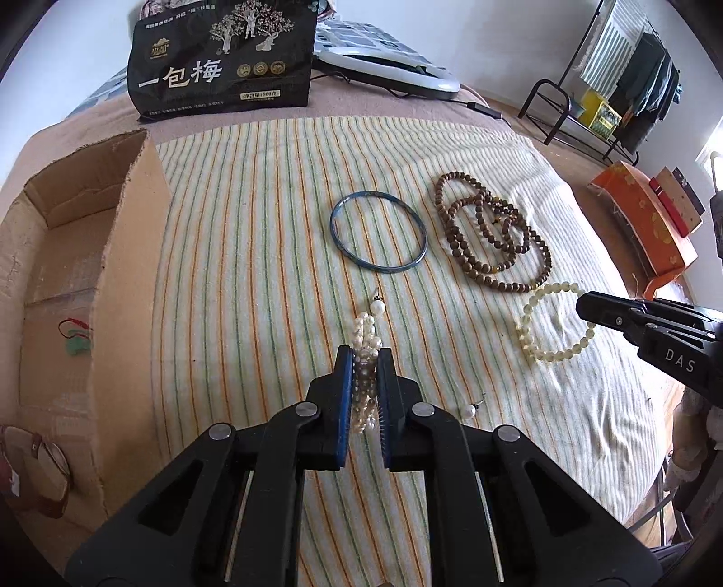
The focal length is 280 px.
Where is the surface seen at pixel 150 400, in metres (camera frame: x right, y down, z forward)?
(-0.110, 0.060, 0.104)

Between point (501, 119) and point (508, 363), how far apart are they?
0.464 metres

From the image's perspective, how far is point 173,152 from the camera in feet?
0.652

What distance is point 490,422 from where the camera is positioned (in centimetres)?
13.9

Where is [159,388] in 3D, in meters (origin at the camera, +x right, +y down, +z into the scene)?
(-0.108, 0.055, 0.112)

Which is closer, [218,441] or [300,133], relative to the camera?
[218,441]

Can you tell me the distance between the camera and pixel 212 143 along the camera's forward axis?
0.694 ft

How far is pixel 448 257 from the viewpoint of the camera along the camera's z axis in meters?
0.193

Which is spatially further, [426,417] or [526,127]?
[526,127]

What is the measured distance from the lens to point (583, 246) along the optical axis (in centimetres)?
24.9

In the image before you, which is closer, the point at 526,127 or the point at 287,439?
the point at 287,439

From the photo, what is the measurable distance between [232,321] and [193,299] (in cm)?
2.9

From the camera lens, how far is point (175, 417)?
0.107 metres

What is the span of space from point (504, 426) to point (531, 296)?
0.143 m

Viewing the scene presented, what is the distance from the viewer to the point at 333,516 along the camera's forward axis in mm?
101

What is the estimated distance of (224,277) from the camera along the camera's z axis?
0.152 metres

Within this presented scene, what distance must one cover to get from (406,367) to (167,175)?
24.1cm

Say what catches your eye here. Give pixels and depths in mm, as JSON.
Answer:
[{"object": "striped cloth", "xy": [253, 271], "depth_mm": 157}]
